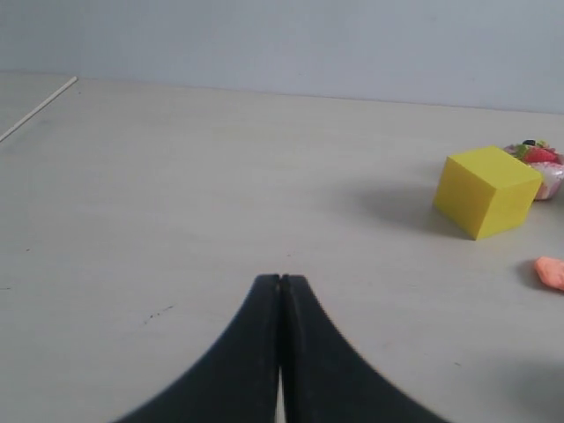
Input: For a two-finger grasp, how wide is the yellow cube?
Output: 0.087 m
